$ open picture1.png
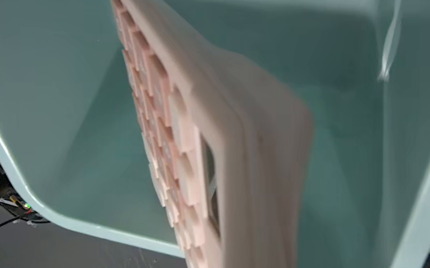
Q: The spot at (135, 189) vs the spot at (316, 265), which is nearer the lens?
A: spot at (316, 265)
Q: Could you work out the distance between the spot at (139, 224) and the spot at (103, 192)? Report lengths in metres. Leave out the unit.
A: 0.035
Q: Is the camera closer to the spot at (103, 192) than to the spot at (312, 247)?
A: no
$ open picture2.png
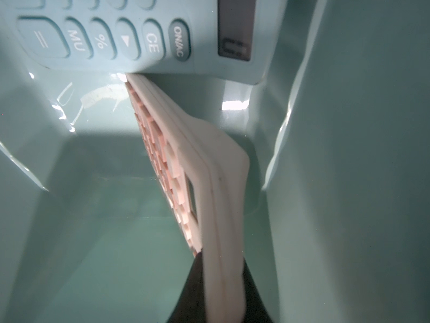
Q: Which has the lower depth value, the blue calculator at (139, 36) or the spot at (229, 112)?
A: blue calculator at (139, 36)
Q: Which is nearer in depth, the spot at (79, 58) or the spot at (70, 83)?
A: spot at (79, 58)
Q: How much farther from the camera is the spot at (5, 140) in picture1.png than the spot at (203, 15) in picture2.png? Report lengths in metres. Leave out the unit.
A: 0.107
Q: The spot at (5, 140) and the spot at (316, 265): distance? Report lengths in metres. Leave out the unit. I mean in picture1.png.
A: 0.170
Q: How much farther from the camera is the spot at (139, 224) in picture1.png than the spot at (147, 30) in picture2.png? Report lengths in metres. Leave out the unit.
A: 0.113
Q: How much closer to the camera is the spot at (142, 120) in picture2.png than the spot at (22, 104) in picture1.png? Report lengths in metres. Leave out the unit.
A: 0.078
